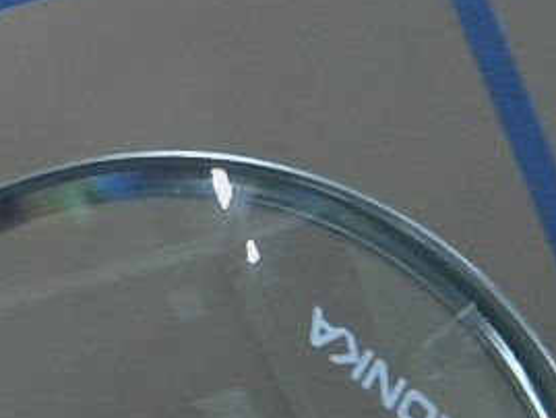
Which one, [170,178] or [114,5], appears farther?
[114,5]

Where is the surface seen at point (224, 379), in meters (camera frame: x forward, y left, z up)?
(0.241, 0.013, -0.040)

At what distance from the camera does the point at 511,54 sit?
277 millimetres

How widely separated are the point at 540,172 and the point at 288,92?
0.07 meters

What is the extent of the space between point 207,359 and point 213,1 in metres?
0.10

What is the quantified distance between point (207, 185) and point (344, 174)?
0.06 m

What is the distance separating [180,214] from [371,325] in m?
0.05

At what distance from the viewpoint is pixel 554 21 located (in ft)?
0.92

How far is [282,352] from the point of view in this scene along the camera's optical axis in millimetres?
238

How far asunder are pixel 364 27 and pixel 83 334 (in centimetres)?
11.0

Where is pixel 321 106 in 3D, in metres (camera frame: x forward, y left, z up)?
(0.271, -0.012, 0.027)

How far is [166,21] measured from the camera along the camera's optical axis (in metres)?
0.27

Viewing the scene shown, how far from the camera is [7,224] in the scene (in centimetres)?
22.1

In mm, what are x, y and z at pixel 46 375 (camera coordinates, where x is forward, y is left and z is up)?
(240, 55, -39)

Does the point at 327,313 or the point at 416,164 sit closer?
the point at 327,313

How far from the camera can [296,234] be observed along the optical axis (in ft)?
0.77

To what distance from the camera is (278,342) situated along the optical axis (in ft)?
0.78

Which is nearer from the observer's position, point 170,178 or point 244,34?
point 170,178

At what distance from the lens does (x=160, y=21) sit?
0.880 ft

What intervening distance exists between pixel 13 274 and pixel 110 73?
0.203 feet

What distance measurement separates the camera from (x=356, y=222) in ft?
0.73
